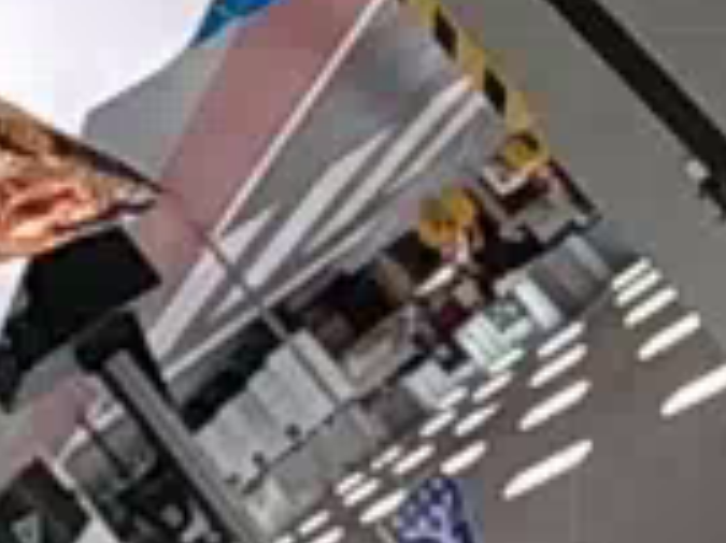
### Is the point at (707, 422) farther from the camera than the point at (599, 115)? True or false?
true

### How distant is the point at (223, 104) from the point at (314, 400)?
approximately 562 centimetres

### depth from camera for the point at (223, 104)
approximately 396 centimetres

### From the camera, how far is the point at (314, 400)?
approximately 935 centimetres

